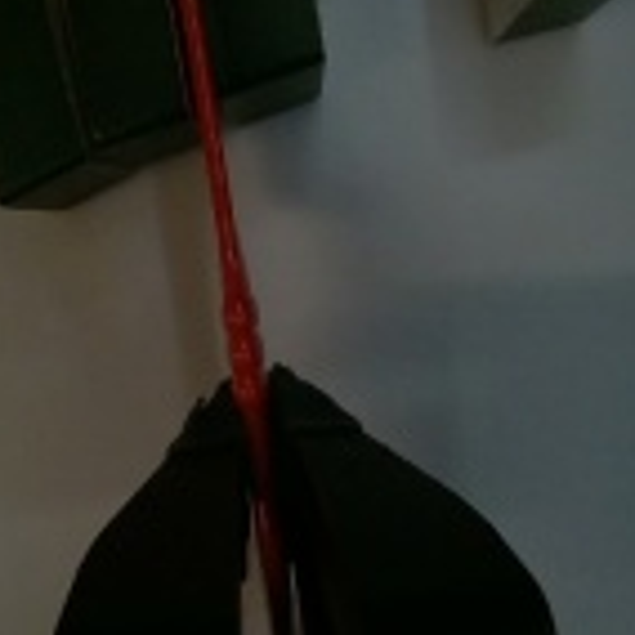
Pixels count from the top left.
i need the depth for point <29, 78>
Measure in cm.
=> 13.5
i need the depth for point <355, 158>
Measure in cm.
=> 17.3
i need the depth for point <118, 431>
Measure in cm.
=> 17.7
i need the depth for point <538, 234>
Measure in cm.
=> 17.4
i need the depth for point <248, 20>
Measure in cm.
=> 13.2
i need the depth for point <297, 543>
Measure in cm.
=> 11.0
